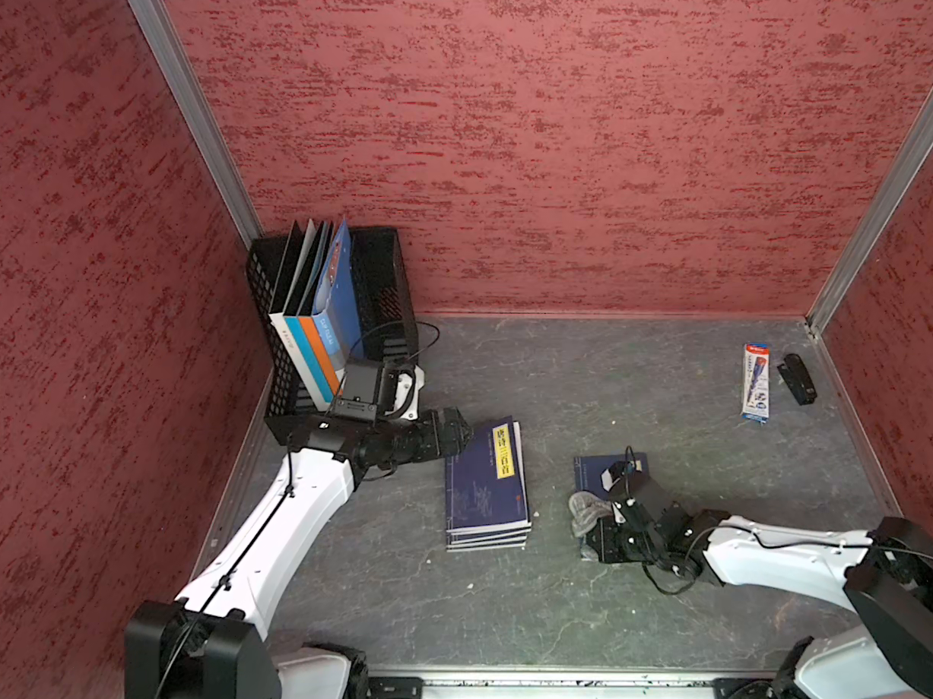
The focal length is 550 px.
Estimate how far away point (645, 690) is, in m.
0.776
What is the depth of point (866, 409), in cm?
111.0
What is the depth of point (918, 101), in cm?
90.3
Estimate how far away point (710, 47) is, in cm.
82.3
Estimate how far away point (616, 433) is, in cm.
104.8
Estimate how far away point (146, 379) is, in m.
0.802
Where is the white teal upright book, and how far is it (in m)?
(286, 316), 0.805 m
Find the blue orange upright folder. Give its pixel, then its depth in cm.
(338, 309), 83.6 cm
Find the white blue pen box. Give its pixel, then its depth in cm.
(755, 355), 115.5 cm
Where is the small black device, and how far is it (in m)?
(792, 371), 1.097 m
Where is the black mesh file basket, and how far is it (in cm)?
(391, 316), 115.8 cm
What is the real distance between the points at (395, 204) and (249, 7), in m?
0.358
